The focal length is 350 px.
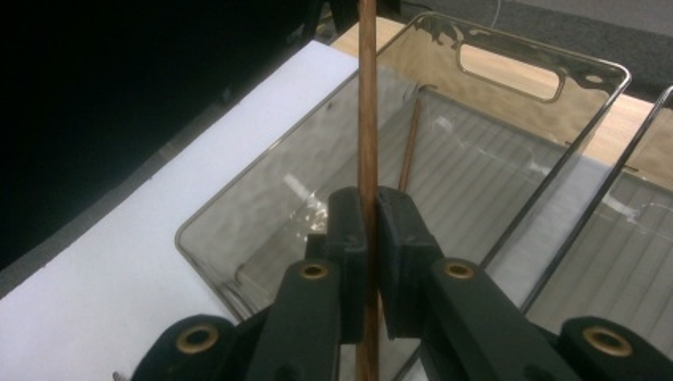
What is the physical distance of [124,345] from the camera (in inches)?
10.55

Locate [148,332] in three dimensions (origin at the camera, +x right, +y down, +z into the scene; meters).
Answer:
(-0.148, 0.112, 0.270)

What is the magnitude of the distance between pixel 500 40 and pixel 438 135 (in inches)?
3.42

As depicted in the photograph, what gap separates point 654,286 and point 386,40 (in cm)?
33.6

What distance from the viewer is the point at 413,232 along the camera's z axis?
0.237ft

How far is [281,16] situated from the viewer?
43.21 inches

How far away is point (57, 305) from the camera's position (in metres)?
0.301

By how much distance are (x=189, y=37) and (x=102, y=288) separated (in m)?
0.753

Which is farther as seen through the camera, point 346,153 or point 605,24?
point 605,24

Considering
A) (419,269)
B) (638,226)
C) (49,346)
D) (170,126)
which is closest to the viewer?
(419,269)

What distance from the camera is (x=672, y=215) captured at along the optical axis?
0.228 m

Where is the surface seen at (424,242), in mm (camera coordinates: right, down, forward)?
(18, 10, 70)

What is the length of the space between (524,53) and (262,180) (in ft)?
0.694

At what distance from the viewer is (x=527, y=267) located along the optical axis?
0.232 metres

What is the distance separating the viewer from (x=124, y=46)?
2.438 feet

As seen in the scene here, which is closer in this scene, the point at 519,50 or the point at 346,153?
the point at 519,50

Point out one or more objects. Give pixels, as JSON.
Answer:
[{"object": "brown chopstick", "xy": [365, 102]}]

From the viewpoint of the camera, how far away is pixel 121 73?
2.506ft
